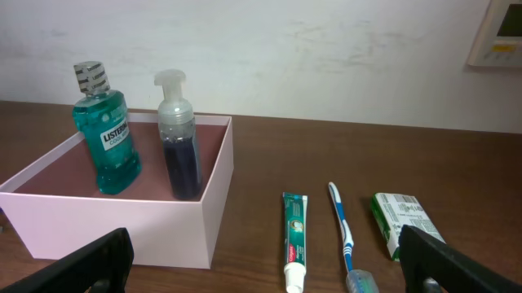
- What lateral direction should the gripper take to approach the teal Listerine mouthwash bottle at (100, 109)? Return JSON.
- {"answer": "left"}
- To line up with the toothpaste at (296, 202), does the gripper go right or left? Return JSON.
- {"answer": "right"}
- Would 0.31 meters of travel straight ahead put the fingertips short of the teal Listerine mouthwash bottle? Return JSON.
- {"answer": false}
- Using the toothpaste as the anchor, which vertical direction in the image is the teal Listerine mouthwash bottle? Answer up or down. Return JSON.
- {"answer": "up"}
